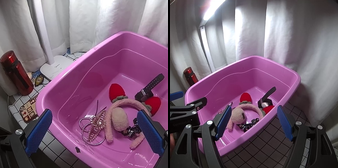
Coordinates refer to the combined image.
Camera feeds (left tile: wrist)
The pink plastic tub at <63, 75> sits 19.6 cm from the camera.
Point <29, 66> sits 45.4 cm from the camera.
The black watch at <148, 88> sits 28.2 cm from the camera.
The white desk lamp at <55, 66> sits 46.8 cm from the camera.
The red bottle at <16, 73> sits 31.5 cm from the camera.
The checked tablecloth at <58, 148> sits 27.3 cm from the camera.
